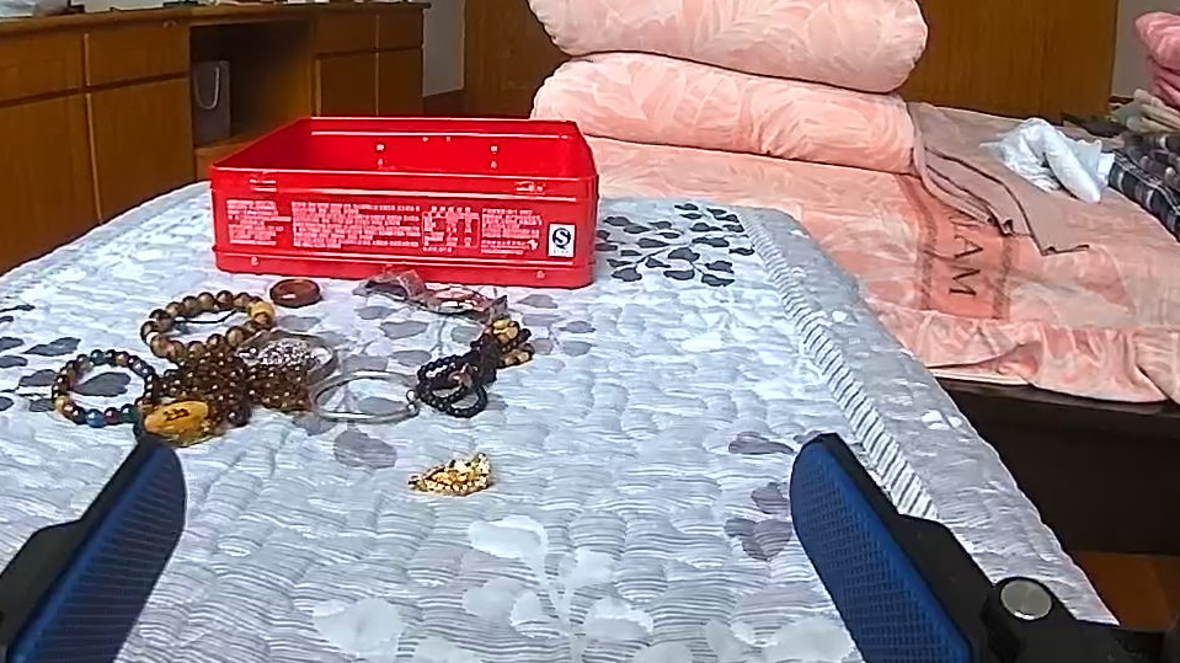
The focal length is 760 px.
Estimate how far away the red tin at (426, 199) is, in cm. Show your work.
True size ≈ 24.4 cm
Edge pixels: (210, 191), (597, 206)
Size in pixels = √((597 - 210)² + (206 - 191)²) = 387 px
Distance = focal length × true size / size in pixels = 760 × 24.4 / 387 = 47.9 cm
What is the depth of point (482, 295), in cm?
43.2
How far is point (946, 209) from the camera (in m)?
0.91
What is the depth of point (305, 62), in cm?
259.7
